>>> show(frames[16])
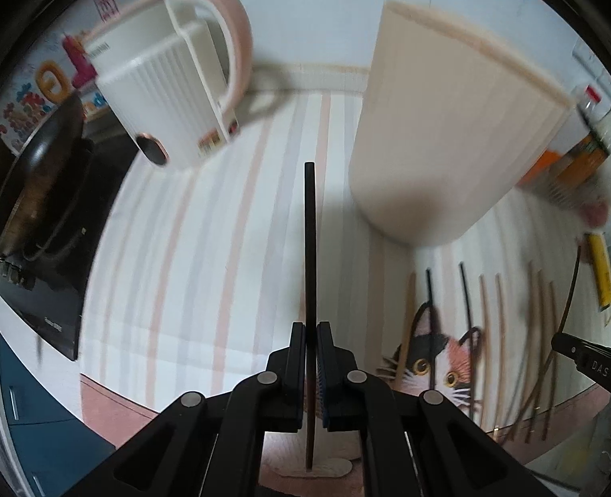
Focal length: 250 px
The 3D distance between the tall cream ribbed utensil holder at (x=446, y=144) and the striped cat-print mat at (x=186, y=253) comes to 10.0 inches.
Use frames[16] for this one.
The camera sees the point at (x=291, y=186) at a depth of 10.5 inches.
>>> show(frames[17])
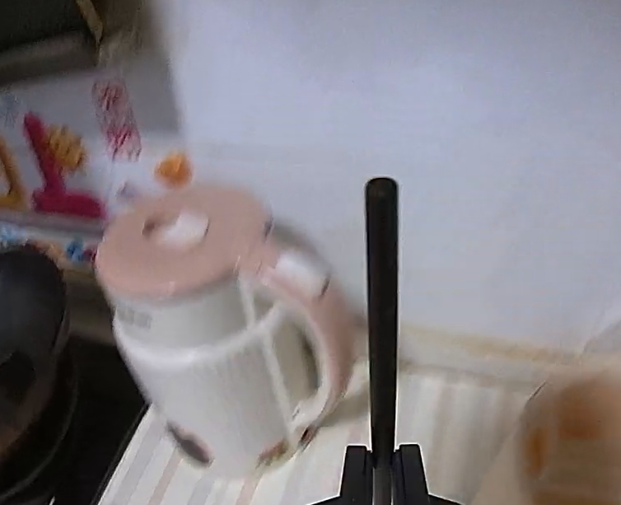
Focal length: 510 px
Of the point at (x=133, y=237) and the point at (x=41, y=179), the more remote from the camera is the point at (x=41, y=179).
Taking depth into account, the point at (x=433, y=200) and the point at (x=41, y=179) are 17.3 inches apart.
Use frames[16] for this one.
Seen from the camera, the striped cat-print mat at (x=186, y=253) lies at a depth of 9.6 inches.
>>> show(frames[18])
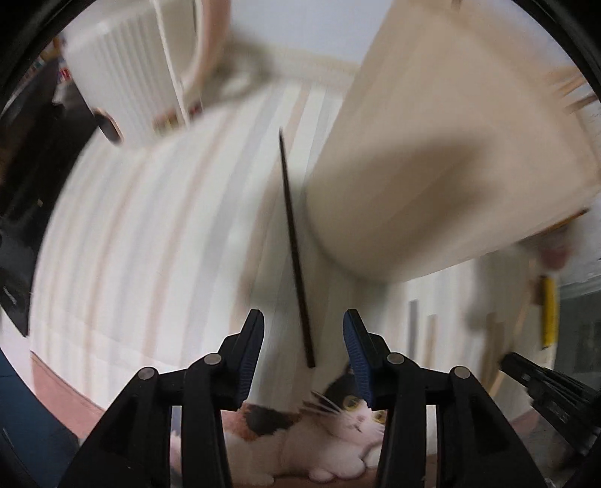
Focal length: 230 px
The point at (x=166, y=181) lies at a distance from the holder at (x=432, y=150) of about 9.1 inches.
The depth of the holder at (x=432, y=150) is 2.7 inches.
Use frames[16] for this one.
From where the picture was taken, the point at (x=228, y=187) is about 10.7 inches away.
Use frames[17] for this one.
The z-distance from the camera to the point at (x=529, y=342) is 17.8 inches.
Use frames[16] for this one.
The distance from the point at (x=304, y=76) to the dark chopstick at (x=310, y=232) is 12.6 inches.
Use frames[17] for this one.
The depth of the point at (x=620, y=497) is 7.6 inches.
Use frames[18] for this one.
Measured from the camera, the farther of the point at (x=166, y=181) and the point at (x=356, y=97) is the point at (x=166, y=181).
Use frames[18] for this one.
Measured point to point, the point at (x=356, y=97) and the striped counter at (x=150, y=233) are 8.0 inches apart.
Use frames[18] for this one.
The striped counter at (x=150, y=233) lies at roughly 7.2 inches from the camera.
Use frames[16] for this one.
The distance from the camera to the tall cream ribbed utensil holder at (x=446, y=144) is 4.6 inches.
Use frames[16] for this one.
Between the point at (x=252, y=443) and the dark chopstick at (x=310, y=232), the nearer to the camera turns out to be the point at (x=252, y=443).
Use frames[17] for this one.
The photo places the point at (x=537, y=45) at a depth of 11.2 inches.
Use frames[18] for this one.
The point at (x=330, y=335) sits 7.4 inches from the camera.
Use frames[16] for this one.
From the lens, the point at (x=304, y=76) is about 12.3 inches away.
